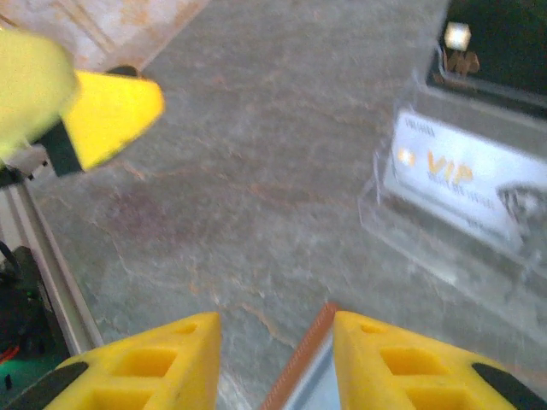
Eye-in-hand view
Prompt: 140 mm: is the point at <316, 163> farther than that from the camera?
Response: Yes

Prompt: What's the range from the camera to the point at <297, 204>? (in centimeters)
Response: 27.9 cm from the camera.

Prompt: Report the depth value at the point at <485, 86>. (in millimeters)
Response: It's about 171 mm away.

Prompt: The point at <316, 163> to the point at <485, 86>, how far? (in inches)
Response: About 5.6 in, straight-line.

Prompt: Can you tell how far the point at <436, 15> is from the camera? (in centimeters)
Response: 31.7 cm, roughly.

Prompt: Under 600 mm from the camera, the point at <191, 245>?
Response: Yes

